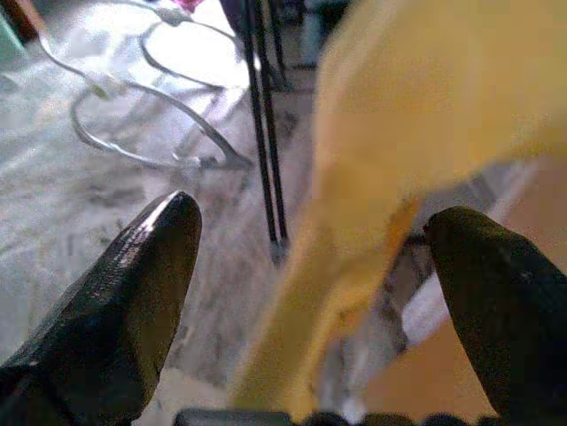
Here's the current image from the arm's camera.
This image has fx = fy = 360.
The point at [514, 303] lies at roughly 0.065 m from the camera.
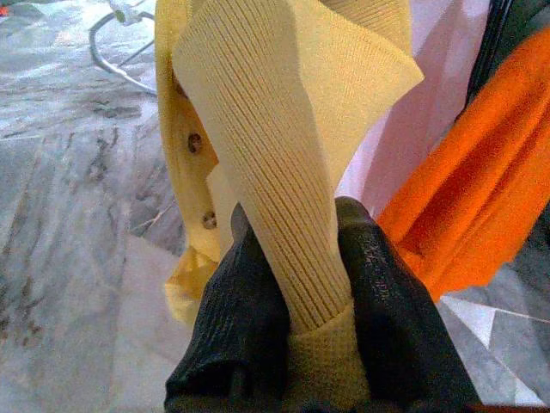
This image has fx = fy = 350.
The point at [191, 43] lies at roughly 0.078 m from the camera.
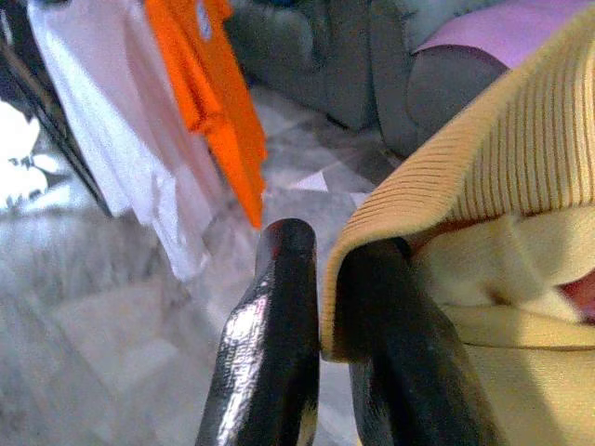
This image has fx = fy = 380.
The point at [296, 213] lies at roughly 1.140 m from the camera.
